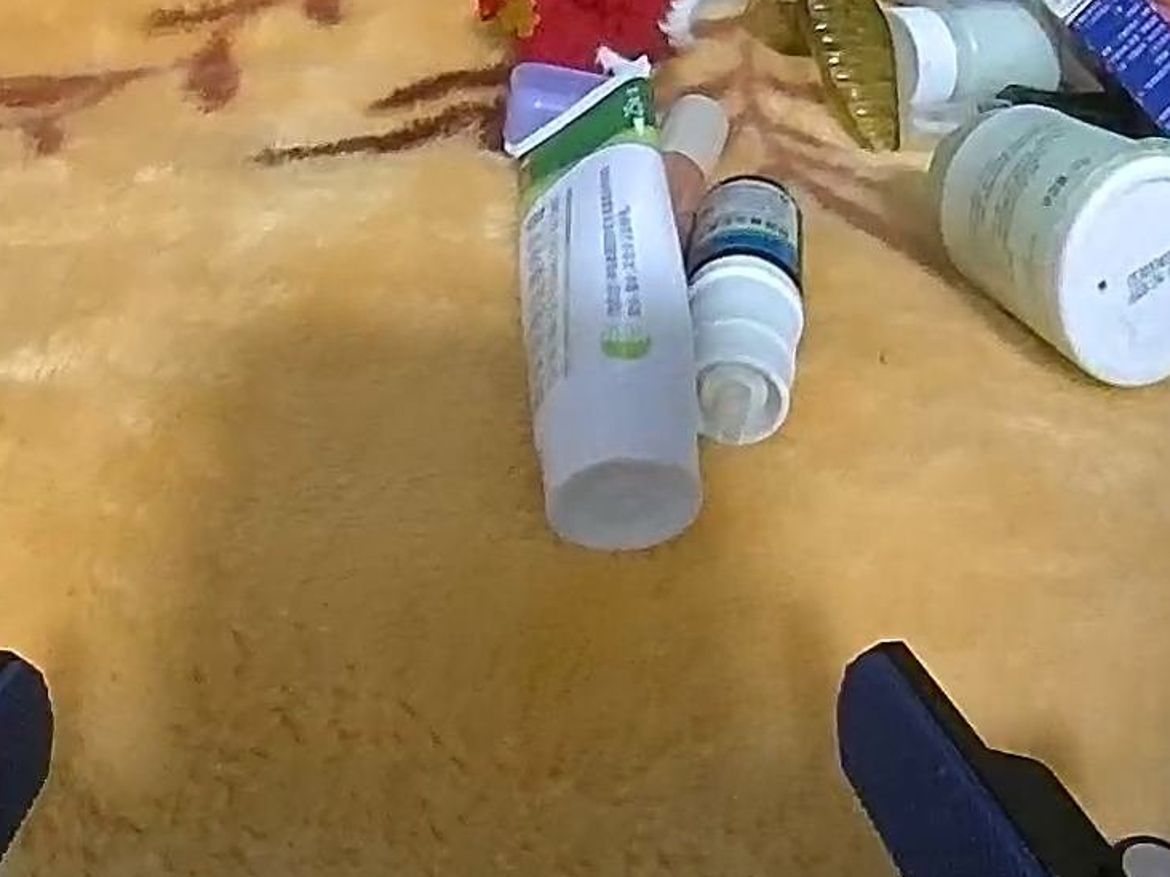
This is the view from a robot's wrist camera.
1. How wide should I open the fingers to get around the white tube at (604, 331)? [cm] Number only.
2.7
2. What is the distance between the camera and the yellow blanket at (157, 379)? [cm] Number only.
15.4
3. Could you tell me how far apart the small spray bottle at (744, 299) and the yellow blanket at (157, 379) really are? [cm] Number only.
9.9
